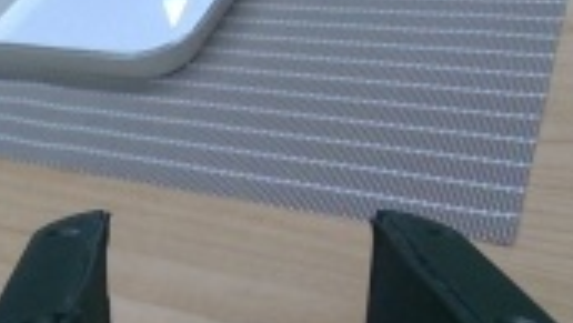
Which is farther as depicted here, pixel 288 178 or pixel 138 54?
pixel 138 54

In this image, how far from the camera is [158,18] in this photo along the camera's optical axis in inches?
14.73

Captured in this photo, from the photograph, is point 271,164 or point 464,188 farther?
point 271,164

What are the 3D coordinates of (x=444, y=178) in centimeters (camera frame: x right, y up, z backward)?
(5.5, -0.7, -27.0)

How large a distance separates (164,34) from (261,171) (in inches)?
4.48

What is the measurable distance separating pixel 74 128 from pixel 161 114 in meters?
0.042

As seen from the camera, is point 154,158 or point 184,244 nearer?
point 184,244

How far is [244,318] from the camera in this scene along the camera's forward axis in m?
0.237

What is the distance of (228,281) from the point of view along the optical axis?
0.250 metres

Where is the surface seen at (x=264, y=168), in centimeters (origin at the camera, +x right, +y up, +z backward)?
(-0.9, -0.3, -28.7)

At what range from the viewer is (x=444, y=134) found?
0.285 m

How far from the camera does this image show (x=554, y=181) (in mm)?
263

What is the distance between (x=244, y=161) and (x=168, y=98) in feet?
0.196

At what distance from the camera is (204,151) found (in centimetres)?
29.9

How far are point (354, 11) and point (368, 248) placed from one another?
141 mm

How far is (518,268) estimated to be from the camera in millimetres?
239

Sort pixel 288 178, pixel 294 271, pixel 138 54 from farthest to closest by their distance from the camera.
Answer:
pixel 138 54 → pixel 288 178 → pixel 294 271

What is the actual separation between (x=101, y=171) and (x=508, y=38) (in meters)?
0.178

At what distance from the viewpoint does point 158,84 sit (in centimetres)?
33.7

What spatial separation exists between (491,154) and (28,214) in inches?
7.16

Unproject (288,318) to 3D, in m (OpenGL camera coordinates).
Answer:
(0.000, -0.051, -0.235)

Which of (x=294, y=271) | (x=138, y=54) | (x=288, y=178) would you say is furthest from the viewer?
(x=138, y=54)

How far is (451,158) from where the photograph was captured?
27.7 cm
